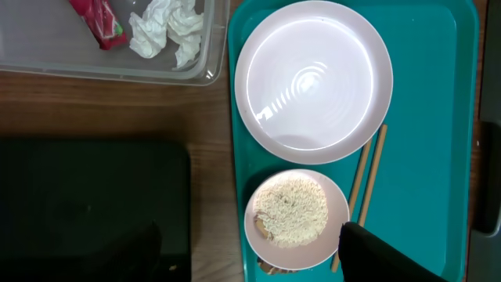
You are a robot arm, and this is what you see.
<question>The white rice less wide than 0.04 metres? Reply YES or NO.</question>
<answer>NO</answer>
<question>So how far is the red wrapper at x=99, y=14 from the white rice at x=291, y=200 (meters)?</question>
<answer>0.292 metres</answer>
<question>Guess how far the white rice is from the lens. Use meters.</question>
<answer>0.312 metres</answer>
